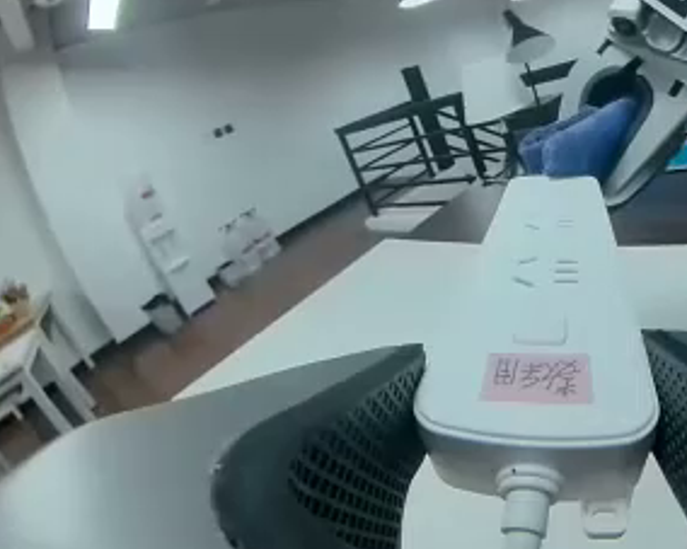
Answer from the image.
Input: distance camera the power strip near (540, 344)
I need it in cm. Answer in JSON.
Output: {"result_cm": 8.8}
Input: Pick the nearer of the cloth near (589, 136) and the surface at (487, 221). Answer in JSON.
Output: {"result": "cloth near (589, 136)"}
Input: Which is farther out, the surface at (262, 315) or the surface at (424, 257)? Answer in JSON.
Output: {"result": "surface at (262, 315)"}
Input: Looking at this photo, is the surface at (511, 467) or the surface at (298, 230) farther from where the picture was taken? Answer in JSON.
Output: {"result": "surface at (298, 230)"}
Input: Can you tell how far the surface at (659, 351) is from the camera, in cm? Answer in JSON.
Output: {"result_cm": 6.9}
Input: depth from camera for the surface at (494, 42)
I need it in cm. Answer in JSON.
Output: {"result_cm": 428.0}
